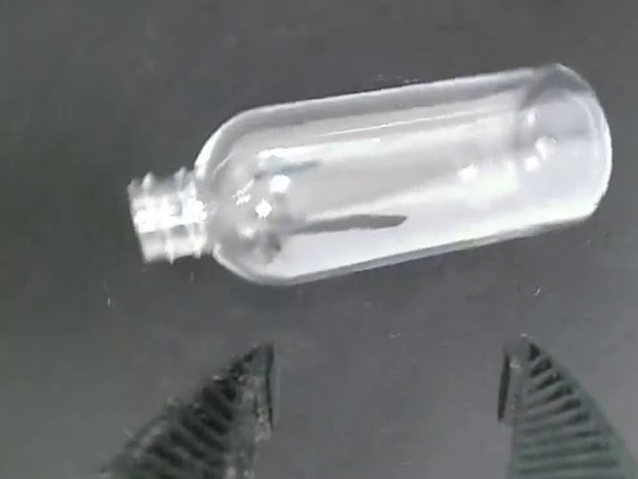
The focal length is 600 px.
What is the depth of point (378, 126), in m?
0.16
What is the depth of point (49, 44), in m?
0.13
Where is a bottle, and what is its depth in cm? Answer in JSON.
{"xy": [356, 151], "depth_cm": 15.7}
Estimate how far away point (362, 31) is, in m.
0.15
